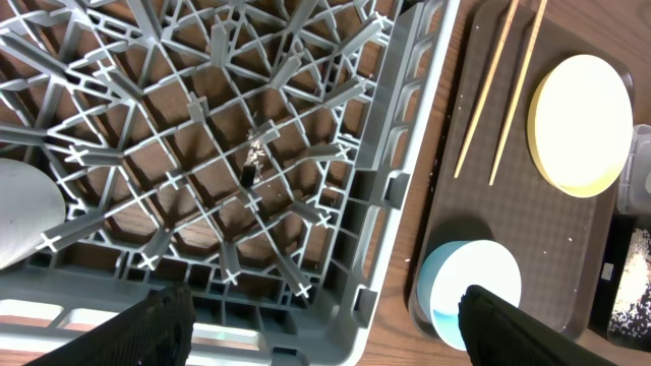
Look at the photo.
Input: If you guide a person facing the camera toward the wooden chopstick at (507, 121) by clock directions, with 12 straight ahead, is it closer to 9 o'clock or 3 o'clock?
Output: 9 o'clock
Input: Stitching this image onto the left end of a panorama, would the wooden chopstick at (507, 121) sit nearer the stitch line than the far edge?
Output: yes
